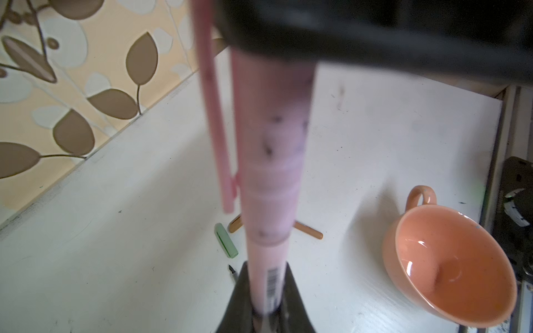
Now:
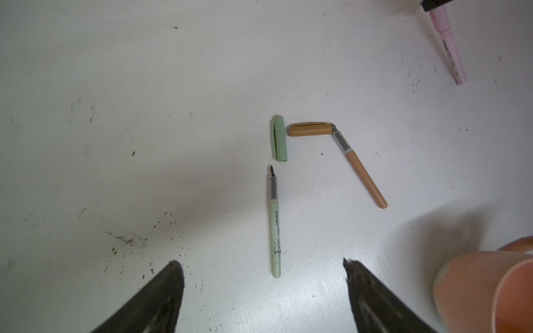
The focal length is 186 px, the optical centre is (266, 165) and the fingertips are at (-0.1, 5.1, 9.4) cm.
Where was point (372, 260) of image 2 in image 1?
[339, 283]
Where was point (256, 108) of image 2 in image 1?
[200, 229]
